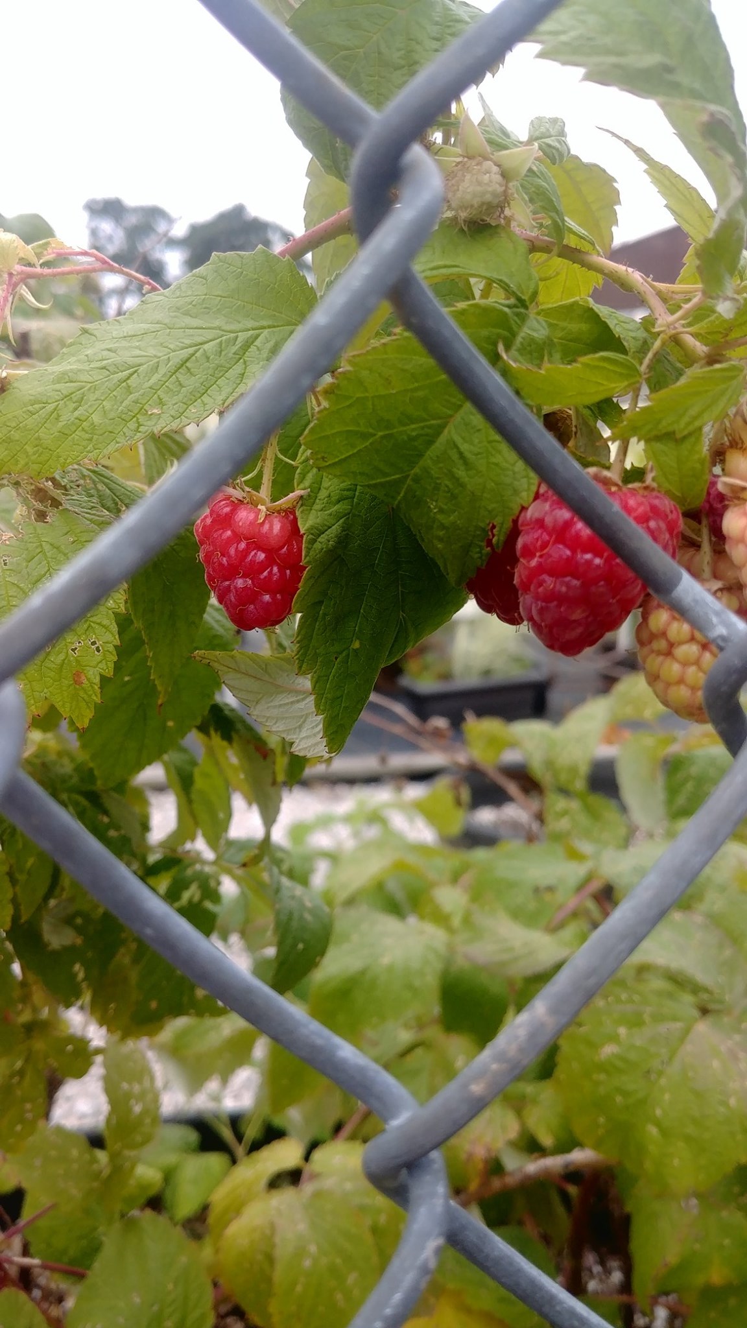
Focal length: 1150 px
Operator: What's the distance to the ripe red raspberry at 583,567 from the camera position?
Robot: approximately 14.8 centimeters
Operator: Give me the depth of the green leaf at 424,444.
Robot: approximately 14.7 centimeters
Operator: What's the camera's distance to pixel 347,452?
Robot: approximately 14.4 centimeters
